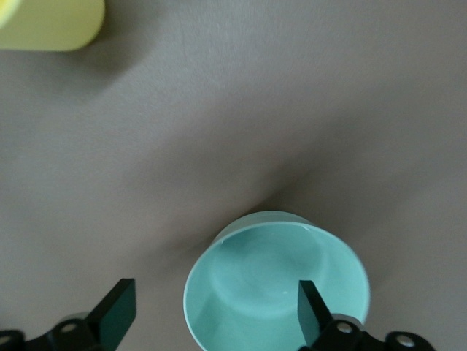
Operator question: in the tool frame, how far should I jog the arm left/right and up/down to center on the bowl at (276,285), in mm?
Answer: You'd move 42 mm to the right and 27 mm down.
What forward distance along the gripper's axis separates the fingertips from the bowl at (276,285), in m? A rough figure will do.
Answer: Approximately 0.06 m.
